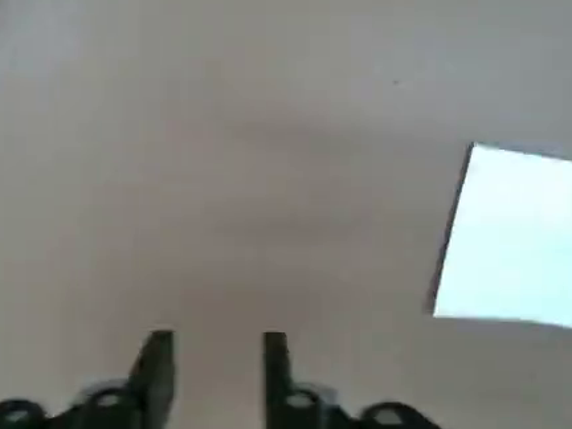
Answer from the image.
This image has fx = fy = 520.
Operator: Has the spot at (530, 72) got more than 30 centimeters of space between it and the camera?
A: Yes
B: No
Robot: A: Yes
Operator: What's the camera depth reading for the spot at (501, 241)?
A: 64.8 centimeters
B: 43.7 centimeters
Robot: A: 64.8 centimeters
Operator: Camera distance of the spot at (562, 419)?
A: 44.5 centimeters
B: 74.1 centimeters
C: 123.5 centimeters
Robot: B: 74.1 centimeters
Operator: Work out how far the spot at (318, 363) is from the camera's viewpoint.
A: 63.0 centimeters
B: 93.6 centimeters
Robot: A: 63.0 centimeters
